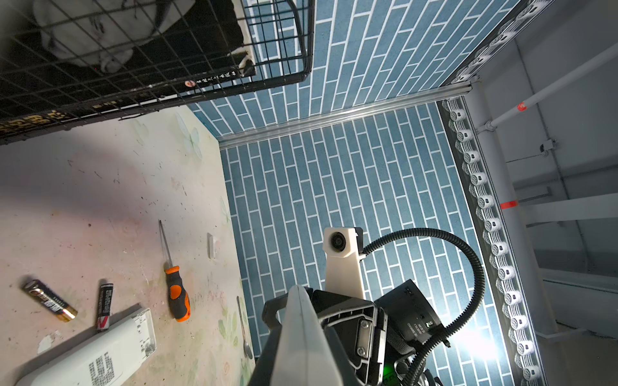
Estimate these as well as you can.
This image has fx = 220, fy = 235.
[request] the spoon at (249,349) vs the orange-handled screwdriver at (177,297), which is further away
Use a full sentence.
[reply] Between the orange-handled screwdriver at (177,297) and the spoon at (249,349), the one that lies farther from the camera is the spoon.
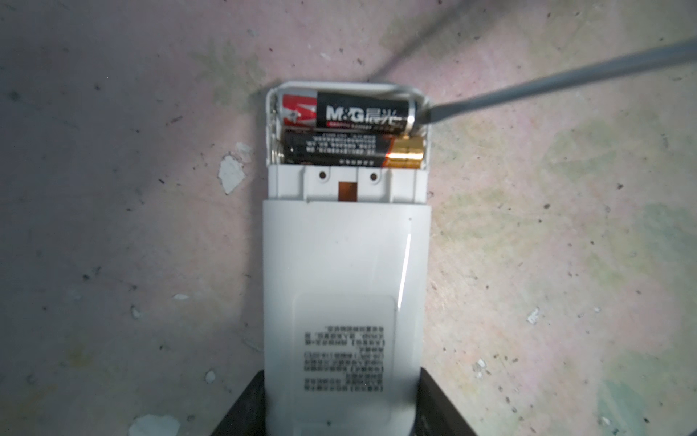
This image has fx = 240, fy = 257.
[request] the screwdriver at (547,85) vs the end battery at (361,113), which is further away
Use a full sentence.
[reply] Between the end battery at (361,113) and the screwdriver at (547,85), the one that lies farther from the camera is the screwdriver.
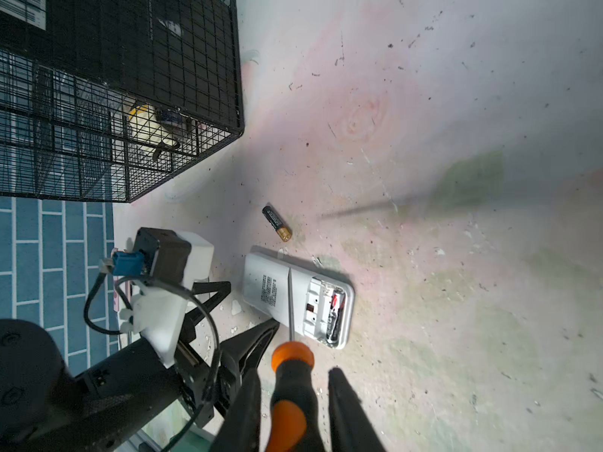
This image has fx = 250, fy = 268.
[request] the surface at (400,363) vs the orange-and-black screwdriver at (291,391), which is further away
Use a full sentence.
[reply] Between the orange-and-black screwdriver at (291,391) and the surface at (400,363), the one that lies farther from the camera is the surface at (400,363).
